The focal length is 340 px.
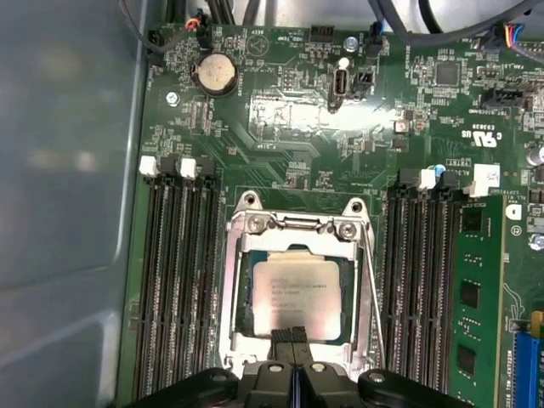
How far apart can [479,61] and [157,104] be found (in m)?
0.175

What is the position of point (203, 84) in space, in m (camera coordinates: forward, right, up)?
(0.178, -0.035, 0.065)

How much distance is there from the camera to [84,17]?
0.134 metres

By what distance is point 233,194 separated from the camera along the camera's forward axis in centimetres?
17.9

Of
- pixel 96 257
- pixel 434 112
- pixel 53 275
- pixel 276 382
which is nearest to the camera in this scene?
pixel 276 382

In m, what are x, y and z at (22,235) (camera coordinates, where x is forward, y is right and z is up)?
(0.110, -0.081, -0.009)

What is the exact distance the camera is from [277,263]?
0.551 feet

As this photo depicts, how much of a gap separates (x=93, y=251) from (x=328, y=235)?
11.1 centimetres

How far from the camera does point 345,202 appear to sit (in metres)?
0.176

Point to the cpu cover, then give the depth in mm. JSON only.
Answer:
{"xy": [237, 280], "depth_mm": 173}

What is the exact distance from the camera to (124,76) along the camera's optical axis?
168mm

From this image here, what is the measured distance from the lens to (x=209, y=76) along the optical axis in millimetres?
178

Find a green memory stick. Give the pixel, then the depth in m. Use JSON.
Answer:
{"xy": [474, 297], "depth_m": 0.150}

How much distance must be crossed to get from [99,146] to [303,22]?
0.441 ft

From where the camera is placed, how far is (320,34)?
0.179m

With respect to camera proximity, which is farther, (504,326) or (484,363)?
(504,326)

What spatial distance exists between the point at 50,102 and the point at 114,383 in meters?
0.143

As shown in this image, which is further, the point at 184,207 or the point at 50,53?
the point at 184,207

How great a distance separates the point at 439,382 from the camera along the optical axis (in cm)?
16.5
